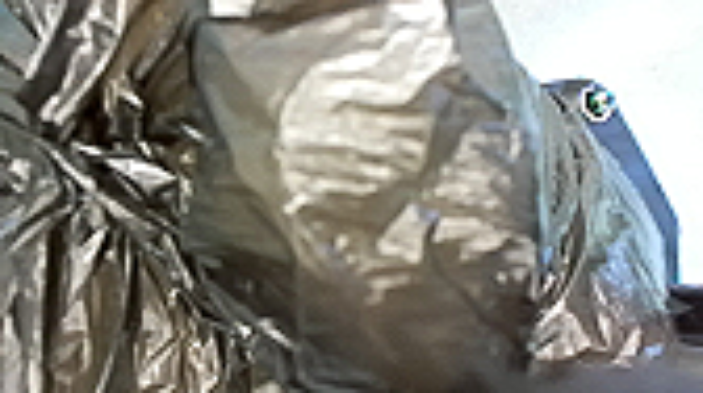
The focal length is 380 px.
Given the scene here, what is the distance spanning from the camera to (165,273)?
13.4 centimetres

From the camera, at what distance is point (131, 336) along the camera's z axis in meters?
0.13

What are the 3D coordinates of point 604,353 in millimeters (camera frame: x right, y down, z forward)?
(84, 52, 126)

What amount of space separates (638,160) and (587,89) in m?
0.13

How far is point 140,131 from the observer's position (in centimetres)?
13.4

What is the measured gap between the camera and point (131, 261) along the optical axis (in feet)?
0.44

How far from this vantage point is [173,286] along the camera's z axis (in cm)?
13.5

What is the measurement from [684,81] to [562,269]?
1.25 meters

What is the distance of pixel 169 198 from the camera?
0.13 metres

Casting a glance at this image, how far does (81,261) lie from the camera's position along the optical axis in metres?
0.13

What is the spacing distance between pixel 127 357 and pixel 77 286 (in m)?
0.03

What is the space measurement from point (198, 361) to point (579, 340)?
0.13 m

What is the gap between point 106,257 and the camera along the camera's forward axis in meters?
0.13

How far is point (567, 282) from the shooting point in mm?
126

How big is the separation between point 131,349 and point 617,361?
165 millimetres

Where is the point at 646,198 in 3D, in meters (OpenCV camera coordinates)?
(0.427, 0.003, 0.548)

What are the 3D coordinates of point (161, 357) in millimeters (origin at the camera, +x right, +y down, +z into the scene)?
(-67, 57, 134)
